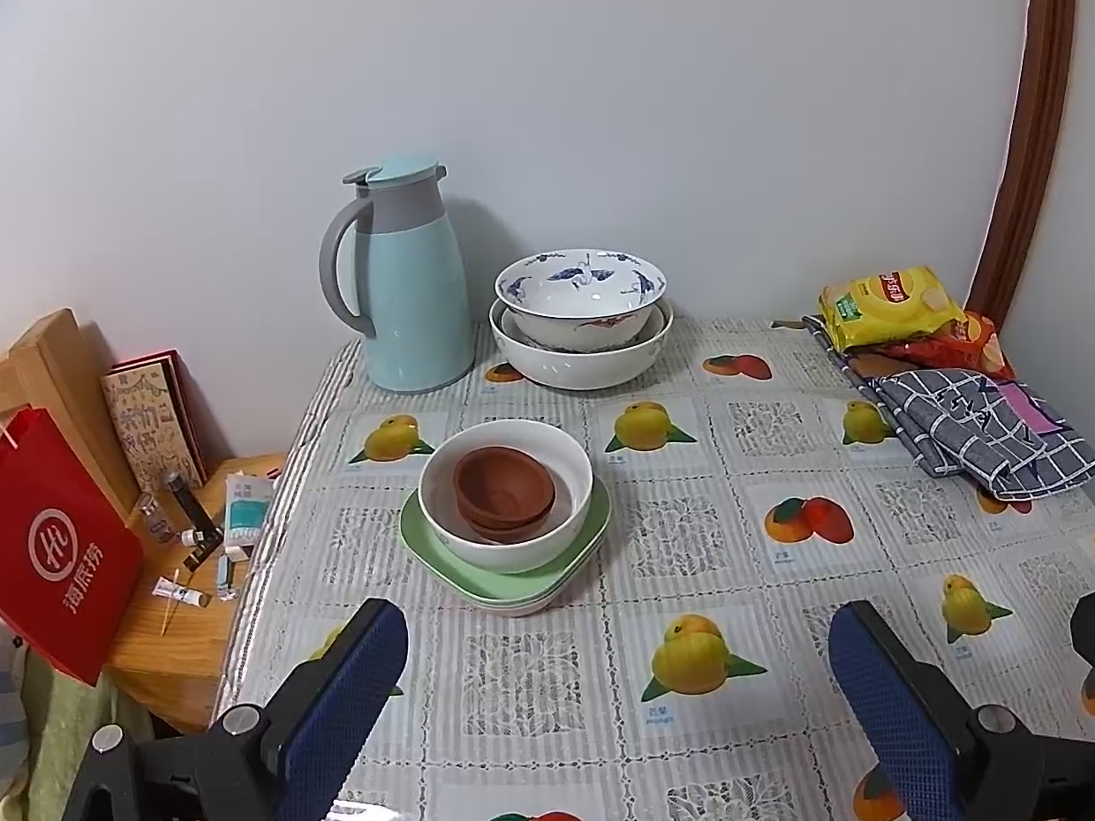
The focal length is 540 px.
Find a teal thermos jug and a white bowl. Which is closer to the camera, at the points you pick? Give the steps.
Teal thermos jug: pixel (408, 269), depth ~ 47.5 cm
White bowl: pixel (561, 452), depth ~ 39.9 cm
Compare the depths: 39.9 < 47.5
Answer: white bowl
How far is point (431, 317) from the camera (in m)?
0.518
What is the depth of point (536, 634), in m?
0.360
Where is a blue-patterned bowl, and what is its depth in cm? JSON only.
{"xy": [570, 297], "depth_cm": 62.3}
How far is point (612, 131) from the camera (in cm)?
54.1
